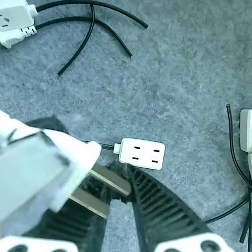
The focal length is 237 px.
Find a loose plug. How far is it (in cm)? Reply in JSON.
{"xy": [11, 34], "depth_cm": 25.8}
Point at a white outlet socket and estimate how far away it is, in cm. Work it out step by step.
Position in the image: (139, 153)
Opposite edges: (113, 149), (163, 157)
Span in pixels = sqrt((163 - 113)^2 + (157 - 149)^2) = 51 px
Actual span ≈ 5.8 cm
Depth = focal length * actual span / span in pixels = 237 * 5.8 / 51 = 27.0 cm
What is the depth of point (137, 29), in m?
0.279
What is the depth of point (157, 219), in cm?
8.7
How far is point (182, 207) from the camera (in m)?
0.092
